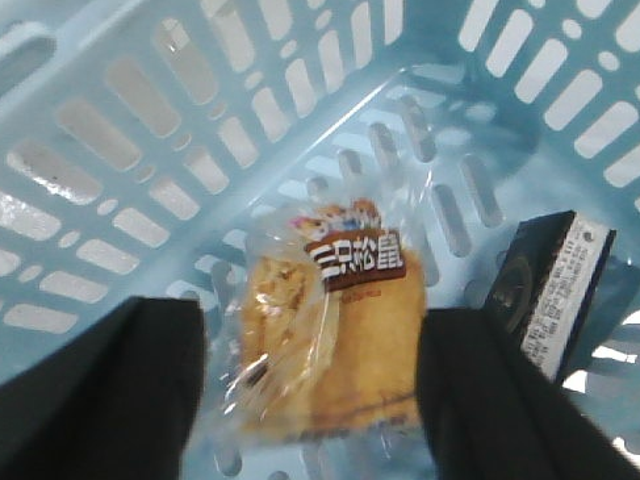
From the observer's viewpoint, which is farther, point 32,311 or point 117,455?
point 32,311

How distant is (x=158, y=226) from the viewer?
300 mm

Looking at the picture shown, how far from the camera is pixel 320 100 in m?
0.318

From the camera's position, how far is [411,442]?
1.005 ft

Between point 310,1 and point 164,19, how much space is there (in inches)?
2.75

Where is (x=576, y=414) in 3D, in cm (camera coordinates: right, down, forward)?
(3.4, 2.3, 8.7)

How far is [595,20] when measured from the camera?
9.37 inches

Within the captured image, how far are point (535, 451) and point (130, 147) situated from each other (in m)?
0.190

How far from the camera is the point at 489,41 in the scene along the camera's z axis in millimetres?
300

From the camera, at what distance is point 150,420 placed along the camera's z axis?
86 millimetres

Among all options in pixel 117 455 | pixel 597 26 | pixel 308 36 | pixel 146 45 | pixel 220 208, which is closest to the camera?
pixel 117 455

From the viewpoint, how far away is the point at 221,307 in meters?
0.330

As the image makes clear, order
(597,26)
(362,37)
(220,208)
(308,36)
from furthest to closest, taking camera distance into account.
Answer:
(220,208) > (362,37) > (308,36) > (597,26)

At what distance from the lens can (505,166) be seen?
33.1 cm

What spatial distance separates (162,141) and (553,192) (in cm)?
19.5

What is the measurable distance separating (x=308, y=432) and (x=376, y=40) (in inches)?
7.22

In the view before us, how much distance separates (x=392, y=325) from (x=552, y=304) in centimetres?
6.8

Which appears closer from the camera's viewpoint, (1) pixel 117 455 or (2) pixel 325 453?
(1) pixel 117 455

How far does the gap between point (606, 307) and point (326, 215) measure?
0.480ft

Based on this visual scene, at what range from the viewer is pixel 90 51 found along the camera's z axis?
18.4 centimetres

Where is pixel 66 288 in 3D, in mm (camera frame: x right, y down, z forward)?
(-110, 21, 284)

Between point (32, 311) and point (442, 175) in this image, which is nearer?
point (32, 311)

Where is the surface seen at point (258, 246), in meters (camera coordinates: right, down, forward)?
(-0.032, 0.003, 0.334)
